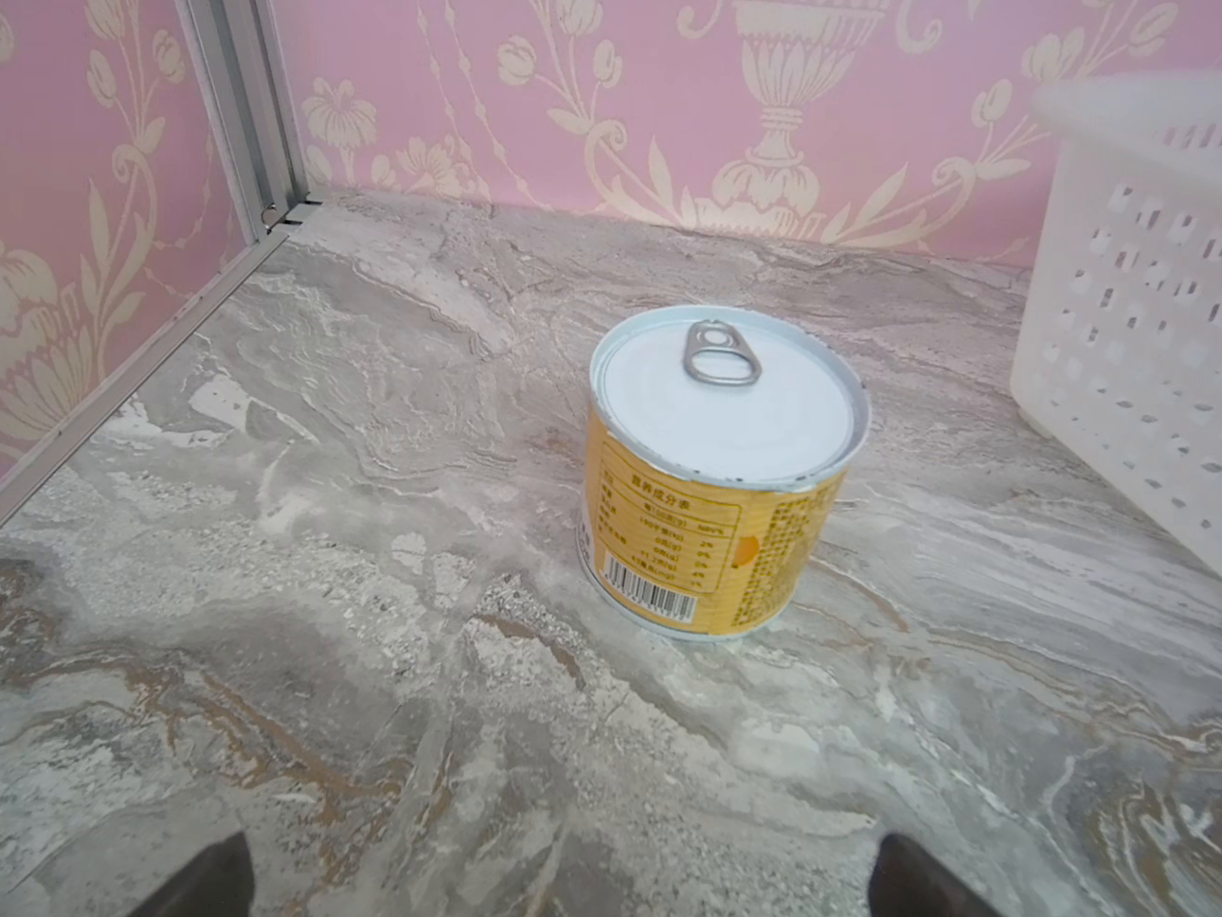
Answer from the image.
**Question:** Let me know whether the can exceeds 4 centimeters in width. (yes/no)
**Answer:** yes

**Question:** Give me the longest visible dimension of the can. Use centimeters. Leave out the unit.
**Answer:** 9.5

